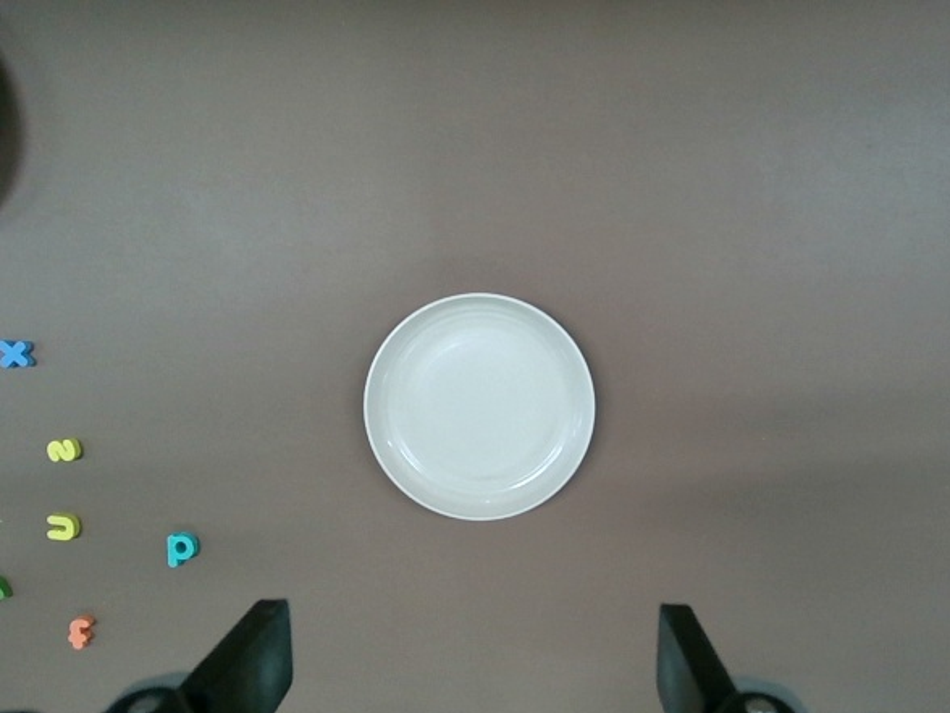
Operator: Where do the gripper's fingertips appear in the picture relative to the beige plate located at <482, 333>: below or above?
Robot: below
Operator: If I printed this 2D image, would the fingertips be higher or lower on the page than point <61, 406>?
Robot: lower
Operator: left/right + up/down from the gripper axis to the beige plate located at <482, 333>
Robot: 0.8 in to the left, 2.5 in up
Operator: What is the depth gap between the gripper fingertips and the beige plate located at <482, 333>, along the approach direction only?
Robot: ~15.4 in
